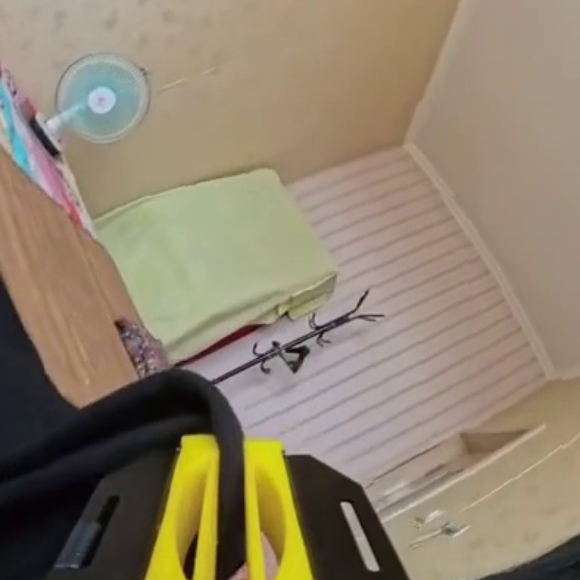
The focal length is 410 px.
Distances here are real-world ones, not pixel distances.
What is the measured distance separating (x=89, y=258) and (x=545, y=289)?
279.6 cm

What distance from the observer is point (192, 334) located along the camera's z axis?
7.551ft

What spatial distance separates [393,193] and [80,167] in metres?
2.24

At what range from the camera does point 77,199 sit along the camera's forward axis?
1488 millimetres

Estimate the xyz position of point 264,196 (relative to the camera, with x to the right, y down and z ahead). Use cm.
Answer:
(-15.4, -60.2, 271.3)

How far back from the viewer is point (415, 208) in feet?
10.75

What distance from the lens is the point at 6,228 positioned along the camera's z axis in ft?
2.25

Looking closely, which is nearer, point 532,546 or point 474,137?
point 532,546

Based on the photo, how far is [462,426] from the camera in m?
2.67

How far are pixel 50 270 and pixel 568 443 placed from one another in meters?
1.87

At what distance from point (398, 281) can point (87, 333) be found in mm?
2487

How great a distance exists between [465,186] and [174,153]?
2089mm

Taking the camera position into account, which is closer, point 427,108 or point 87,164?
point 87,164

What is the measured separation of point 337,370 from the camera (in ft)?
8.91

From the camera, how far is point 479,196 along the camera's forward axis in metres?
3.04

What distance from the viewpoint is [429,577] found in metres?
0.93

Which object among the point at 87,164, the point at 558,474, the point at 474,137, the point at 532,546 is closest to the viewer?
the point at 532,546

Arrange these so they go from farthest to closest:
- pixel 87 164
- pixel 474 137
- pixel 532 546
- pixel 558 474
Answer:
1. pixel 474 137
2. pixel 87 164
3. pixel 558 474
4. pixel 532 546

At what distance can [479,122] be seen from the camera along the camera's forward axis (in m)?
2.71

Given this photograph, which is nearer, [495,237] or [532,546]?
[532,546]

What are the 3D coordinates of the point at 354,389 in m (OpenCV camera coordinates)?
(0.428, 0.633, 2.685)

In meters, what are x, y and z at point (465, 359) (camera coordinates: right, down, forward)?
(1.259, 0.427, 2.844)

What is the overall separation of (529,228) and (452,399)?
4.244ft
